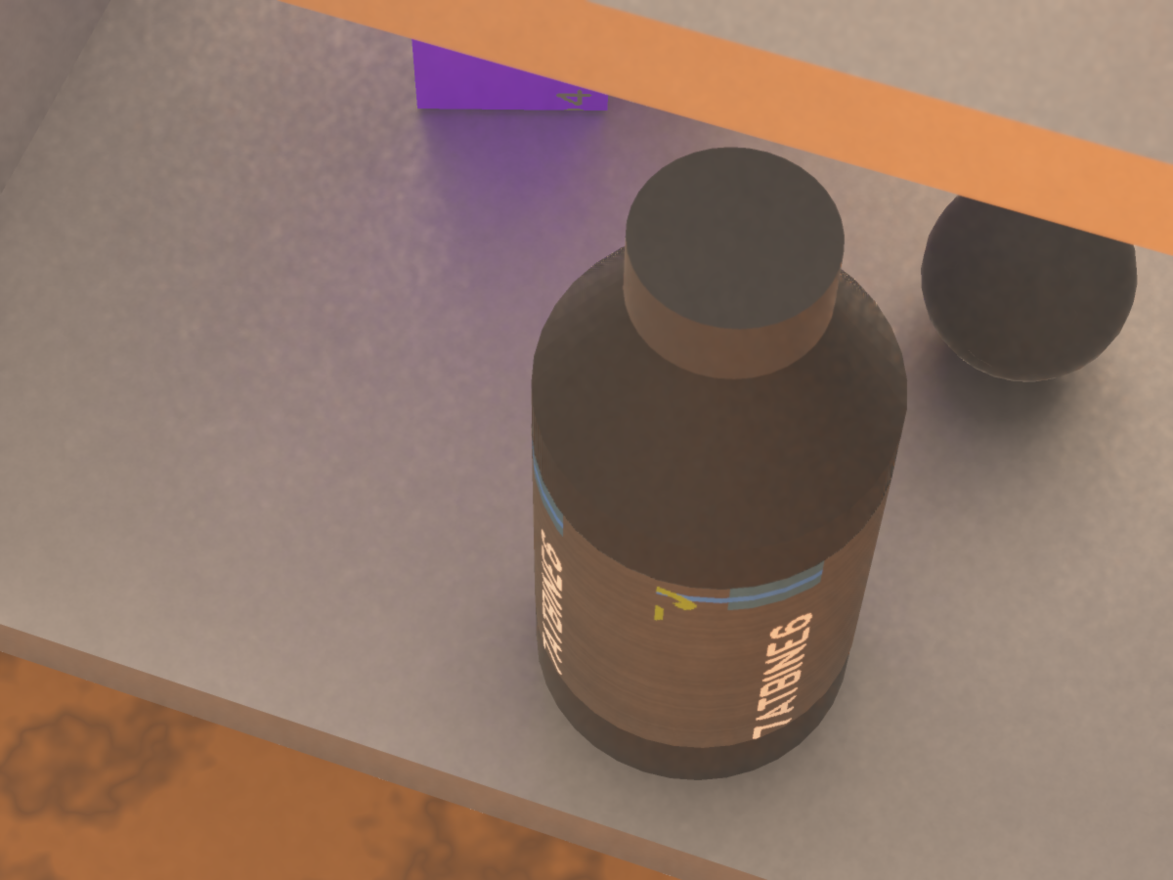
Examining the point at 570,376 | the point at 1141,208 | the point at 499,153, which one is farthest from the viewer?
the point at 499,153

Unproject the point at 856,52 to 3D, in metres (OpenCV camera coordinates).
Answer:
(0.026, -0.037, 0.243)

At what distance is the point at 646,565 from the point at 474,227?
0.467 ft

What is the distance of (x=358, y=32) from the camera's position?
0.52 m

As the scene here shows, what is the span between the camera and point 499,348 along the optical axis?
48.4cm

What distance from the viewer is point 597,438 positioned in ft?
1.19

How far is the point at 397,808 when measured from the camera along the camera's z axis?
453mm

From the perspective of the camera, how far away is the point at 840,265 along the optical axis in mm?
341

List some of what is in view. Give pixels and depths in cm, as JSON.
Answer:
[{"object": "bottle", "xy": [711, 469], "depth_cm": 35.7}]

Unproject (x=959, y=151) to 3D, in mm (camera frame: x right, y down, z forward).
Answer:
(36, -28, 246)

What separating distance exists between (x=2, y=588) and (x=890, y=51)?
0.861 feet

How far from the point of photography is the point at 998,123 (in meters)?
0.24

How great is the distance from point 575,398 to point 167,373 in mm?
139

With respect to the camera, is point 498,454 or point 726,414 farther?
point 498,454

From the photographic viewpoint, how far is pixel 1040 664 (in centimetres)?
45.2

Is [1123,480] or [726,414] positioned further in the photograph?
[1123,480]

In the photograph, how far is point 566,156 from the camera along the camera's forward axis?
50.7 centimetres

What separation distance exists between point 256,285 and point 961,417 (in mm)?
139
